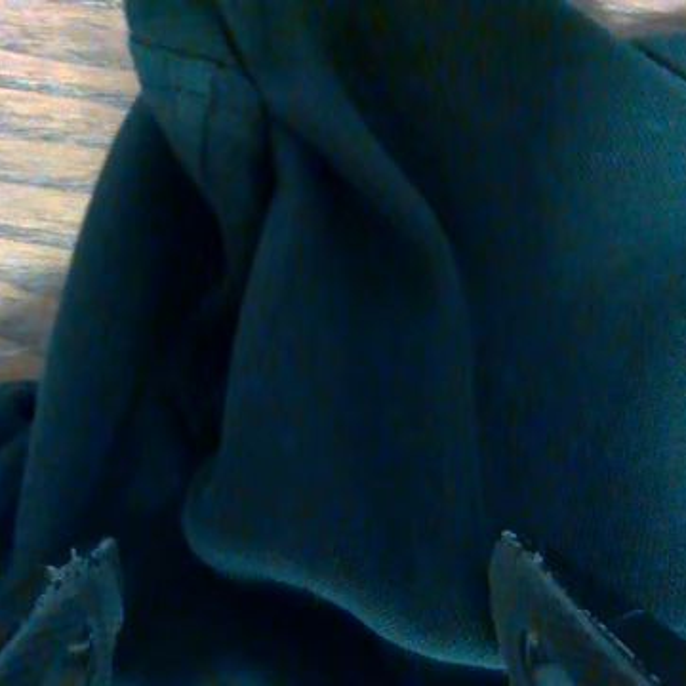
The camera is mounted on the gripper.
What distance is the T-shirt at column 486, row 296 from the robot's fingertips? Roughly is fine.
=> Roughly 7 cm.
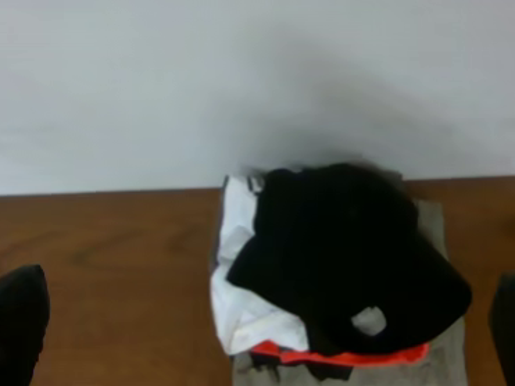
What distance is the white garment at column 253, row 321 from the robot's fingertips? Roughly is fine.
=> Roughly 40 cm.
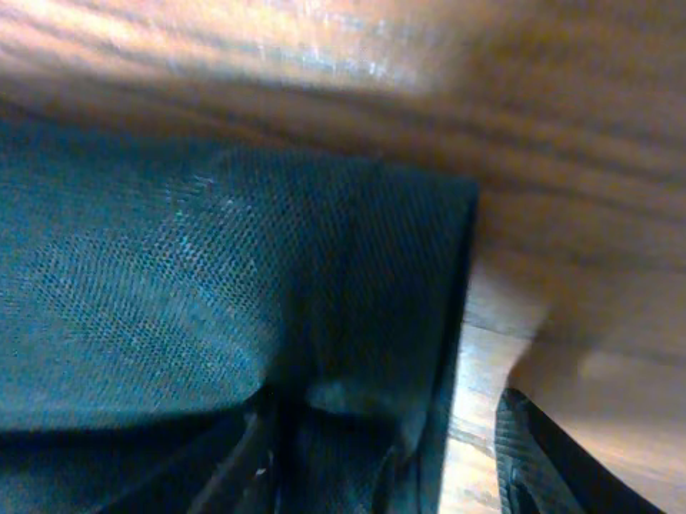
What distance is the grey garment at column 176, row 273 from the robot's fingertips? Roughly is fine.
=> Roughly 5 cm.
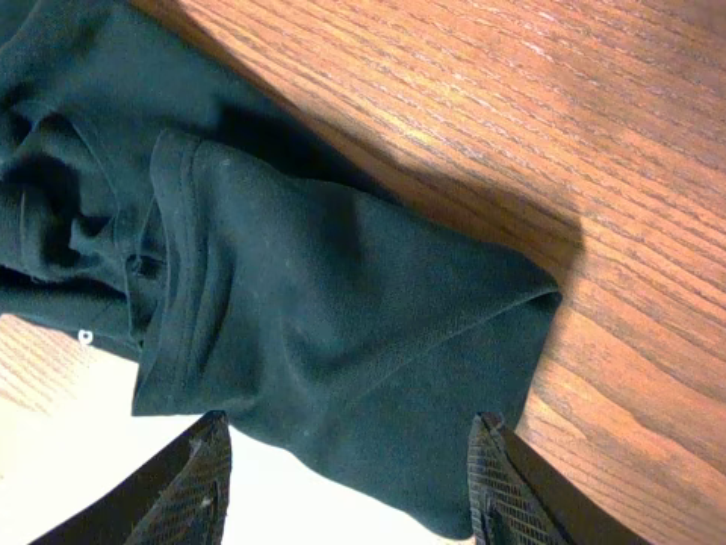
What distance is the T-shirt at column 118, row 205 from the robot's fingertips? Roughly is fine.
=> Roughly 20 cm.
